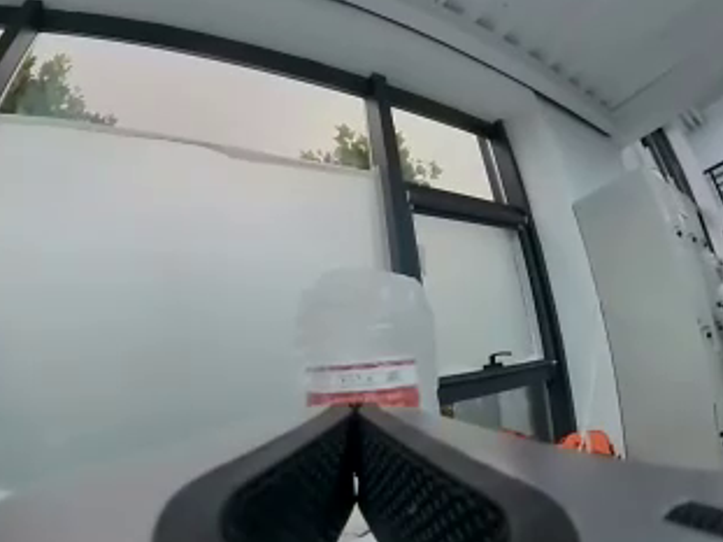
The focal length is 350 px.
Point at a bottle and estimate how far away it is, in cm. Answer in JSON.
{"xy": [368, 343], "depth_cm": 56.0}
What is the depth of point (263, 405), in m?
1.03
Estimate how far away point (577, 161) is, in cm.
190.7
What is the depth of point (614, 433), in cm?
123.2
